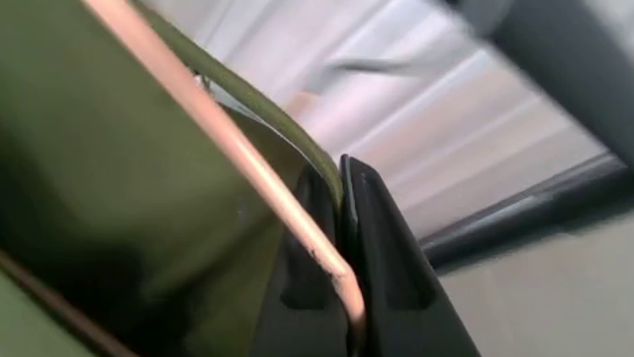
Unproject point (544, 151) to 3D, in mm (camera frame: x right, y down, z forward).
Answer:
(604, -71, 1195)

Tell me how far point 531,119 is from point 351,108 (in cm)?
43.1

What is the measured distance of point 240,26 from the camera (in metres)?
0.797

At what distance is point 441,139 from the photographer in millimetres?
1105

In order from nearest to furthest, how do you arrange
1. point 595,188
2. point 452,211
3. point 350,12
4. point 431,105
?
point 595,188 < point 350,12 < point 431,105 < point 452,211

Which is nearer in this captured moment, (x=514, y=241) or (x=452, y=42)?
(x=514, y=241)

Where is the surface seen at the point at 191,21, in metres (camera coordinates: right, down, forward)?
(-0.226, -0.281, 0.780)

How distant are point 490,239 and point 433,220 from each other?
129.2 centimetres

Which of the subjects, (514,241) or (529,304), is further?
(529,304)

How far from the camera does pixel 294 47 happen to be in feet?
2.814

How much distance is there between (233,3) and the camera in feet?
2.485

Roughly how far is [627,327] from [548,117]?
0.511 m

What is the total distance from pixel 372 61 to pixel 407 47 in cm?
7.6

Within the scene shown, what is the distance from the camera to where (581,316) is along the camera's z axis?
1089 millimetres

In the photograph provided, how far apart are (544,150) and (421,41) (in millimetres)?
555

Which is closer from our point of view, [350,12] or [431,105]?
[350,12]

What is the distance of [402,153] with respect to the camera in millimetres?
1154

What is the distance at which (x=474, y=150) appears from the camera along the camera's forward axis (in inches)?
45.66

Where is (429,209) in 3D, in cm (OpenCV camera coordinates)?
(36.1, 9.8, 144.6)

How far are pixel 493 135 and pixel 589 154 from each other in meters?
0.317

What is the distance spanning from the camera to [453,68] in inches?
35.71

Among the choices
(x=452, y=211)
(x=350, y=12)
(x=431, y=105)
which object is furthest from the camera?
(x=452, y=211)

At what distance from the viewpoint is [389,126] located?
1.054 m
